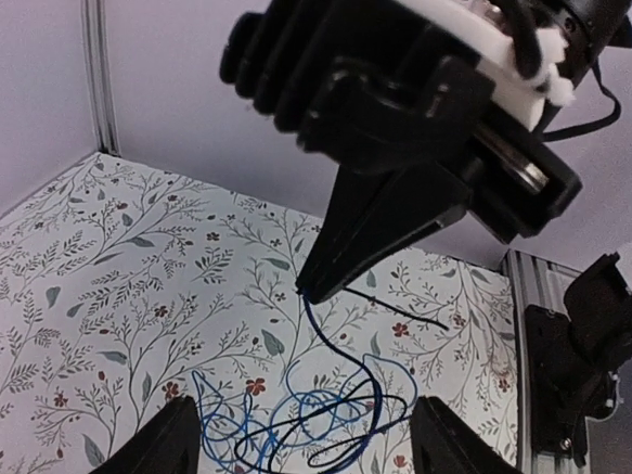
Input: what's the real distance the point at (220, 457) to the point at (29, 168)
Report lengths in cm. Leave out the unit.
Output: 52.7
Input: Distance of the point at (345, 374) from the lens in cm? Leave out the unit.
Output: 32.9
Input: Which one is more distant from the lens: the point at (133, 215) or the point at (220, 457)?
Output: point at (133, 215)
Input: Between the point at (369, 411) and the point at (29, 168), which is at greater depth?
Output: point at (29, 168)
